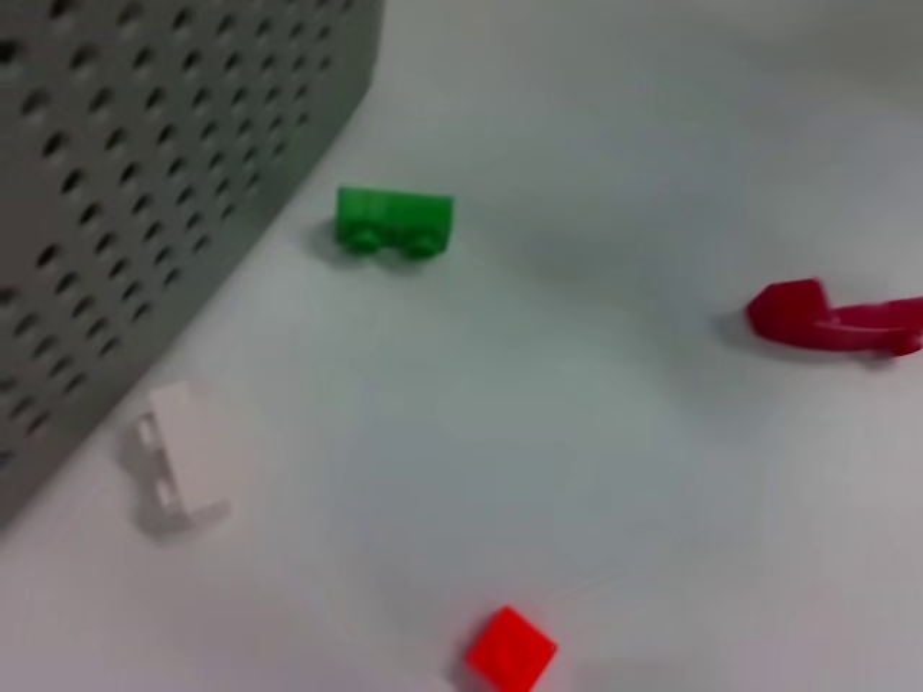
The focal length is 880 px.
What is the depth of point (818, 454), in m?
0.24
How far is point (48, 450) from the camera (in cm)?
19.0
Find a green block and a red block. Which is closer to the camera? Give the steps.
Green block: pixel (377, 219), depth: about 23.3 cm
Red block: pixel (511, 655), depth: about 20.0 cm
Comparison: 20.0 < 23.3
Answer: red block
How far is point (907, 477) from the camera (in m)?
0.24
